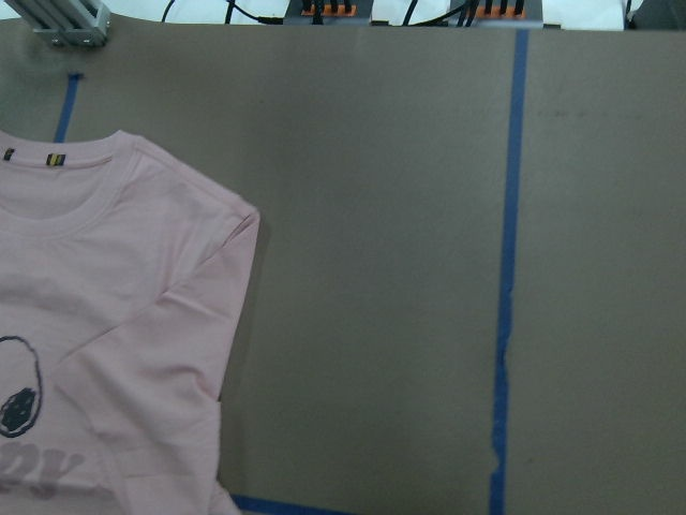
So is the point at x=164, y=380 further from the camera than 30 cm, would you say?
Yes
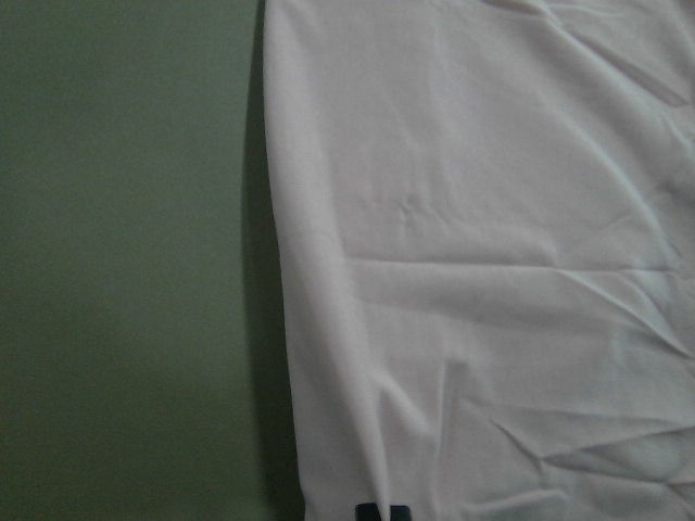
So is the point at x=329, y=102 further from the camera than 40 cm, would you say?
No
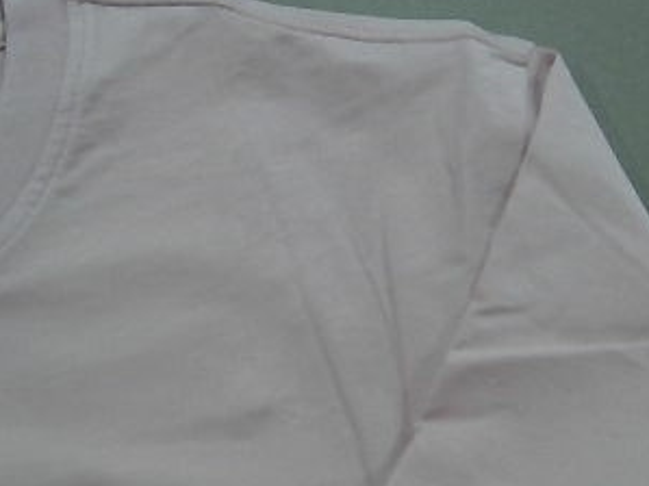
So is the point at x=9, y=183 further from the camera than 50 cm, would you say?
No
